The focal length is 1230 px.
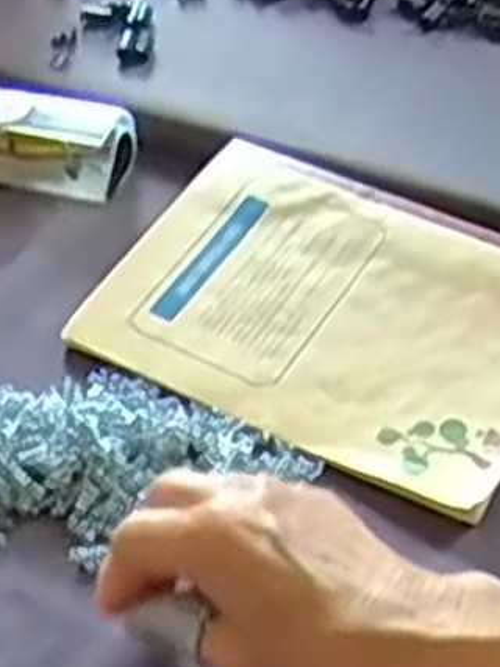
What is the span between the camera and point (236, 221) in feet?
1.958

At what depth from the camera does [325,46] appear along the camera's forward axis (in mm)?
721

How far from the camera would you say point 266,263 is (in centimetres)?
57.4

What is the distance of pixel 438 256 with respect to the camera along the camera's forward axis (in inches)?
22.31

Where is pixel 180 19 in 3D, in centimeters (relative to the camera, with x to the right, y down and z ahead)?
(-4.0, -18.2, 73.6)

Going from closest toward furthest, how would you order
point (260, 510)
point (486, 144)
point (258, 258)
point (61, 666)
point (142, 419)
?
point (260, 510) → point (61, 666) → point (142, 419) → point (258, 258) → point (486, 144)

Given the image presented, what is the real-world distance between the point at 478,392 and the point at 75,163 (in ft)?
0.804

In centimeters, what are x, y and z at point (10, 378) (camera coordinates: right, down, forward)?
(-10.7, 2.1, 55.7)

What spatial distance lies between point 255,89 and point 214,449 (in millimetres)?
266

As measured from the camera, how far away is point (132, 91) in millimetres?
693

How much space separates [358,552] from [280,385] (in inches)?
5.80

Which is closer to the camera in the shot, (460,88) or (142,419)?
(142,419)

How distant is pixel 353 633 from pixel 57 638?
13.2cm

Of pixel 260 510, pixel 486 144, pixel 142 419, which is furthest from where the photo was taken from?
pixel 486 144

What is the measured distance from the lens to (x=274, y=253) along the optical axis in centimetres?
57.8

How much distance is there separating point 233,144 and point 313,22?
0.470ft

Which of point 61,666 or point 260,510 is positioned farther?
point 61,666

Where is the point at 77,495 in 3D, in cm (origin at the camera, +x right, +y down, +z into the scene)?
(-6.8, 6.5, 48.9)

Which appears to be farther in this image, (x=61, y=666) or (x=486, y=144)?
(x=486, y=144)

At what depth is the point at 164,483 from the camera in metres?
0.430

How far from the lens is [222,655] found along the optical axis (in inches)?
15.03

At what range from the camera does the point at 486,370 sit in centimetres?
51.4
